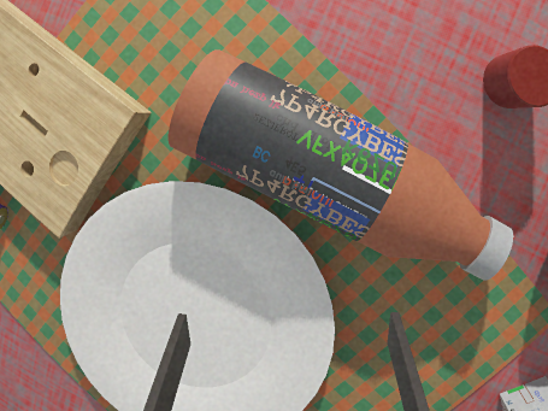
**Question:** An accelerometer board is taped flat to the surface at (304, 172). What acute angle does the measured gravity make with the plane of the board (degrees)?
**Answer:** 77

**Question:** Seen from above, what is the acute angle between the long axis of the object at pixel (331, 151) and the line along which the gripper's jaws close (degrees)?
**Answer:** 27

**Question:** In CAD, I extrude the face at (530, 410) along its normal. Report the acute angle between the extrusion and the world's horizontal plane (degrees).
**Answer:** 0

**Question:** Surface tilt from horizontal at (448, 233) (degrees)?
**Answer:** 22

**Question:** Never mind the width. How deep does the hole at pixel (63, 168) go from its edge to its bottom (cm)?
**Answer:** 0.4

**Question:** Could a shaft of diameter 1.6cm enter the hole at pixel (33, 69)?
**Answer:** No

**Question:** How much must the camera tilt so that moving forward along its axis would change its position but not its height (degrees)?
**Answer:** 78

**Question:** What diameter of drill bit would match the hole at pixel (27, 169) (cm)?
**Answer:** 1.0

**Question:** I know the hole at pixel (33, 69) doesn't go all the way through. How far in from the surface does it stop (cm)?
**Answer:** 1.0

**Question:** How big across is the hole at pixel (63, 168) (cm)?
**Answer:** 2.0

